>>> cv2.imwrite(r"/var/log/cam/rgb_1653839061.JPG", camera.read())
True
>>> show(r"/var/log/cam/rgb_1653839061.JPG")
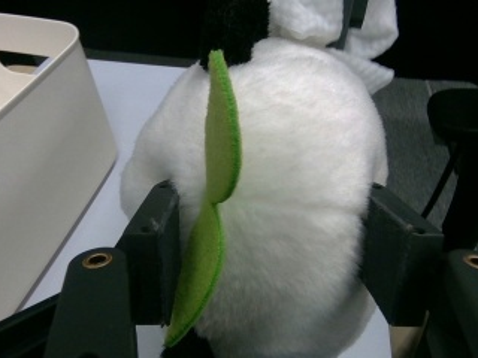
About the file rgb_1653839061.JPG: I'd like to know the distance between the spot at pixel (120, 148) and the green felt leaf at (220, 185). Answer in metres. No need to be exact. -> 0.34m
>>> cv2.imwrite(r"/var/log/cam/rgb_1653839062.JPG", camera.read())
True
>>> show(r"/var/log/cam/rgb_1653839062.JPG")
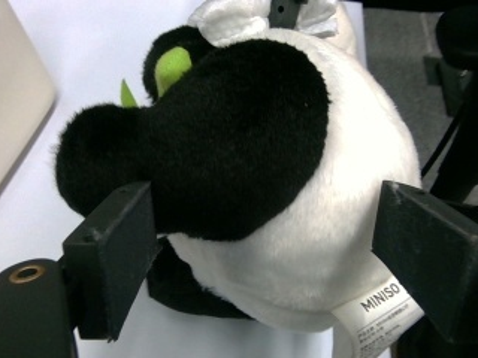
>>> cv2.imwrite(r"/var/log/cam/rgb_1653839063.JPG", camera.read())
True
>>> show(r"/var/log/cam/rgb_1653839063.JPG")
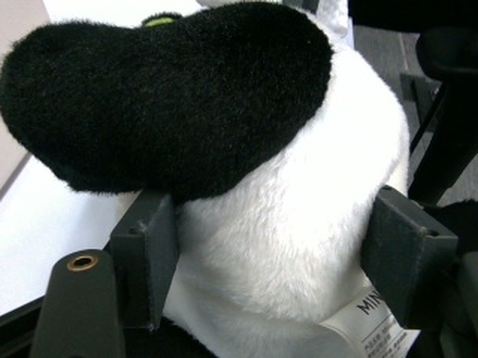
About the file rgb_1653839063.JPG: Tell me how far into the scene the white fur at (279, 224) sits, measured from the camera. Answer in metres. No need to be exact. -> 0.08m
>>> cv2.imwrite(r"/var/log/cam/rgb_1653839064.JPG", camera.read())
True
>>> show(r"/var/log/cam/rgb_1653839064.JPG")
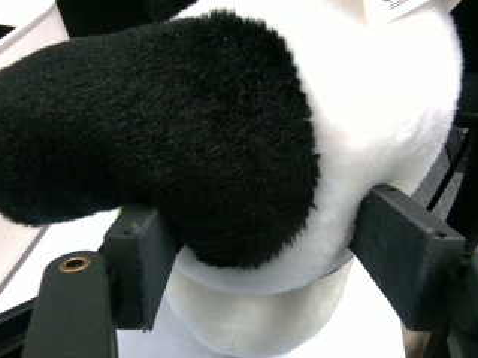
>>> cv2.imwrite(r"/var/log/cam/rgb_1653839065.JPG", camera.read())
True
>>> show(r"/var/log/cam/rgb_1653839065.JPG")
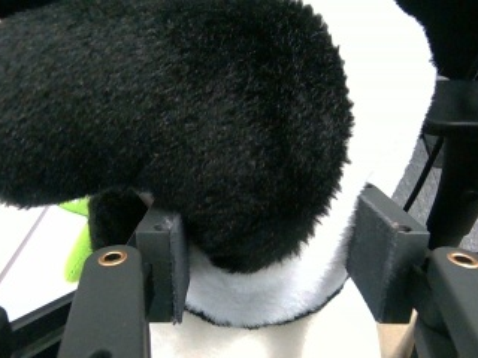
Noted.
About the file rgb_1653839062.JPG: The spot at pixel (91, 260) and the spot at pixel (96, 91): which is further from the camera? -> the spot at pixel (96, 91)
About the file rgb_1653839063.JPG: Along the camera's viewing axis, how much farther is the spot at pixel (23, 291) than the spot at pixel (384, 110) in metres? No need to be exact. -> 0.13m
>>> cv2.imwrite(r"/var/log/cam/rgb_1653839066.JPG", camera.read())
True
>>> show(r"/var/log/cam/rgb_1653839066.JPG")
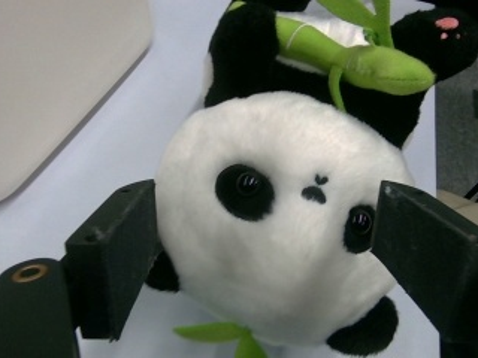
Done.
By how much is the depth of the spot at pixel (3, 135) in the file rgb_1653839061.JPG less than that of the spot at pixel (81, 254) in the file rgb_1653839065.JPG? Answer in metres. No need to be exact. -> 0.06m
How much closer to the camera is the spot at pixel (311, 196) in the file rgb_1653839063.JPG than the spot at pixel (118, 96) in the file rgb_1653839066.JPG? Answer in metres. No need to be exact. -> 0.22m
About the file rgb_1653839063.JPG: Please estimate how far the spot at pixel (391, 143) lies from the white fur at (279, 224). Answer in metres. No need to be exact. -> 0.04m
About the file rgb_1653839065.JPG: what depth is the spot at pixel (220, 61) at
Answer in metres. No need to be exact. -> 0.07m
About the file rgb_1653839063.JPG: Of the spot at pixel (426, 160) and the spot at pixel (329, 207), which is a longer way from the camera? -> the spot at pixel (426, 160)
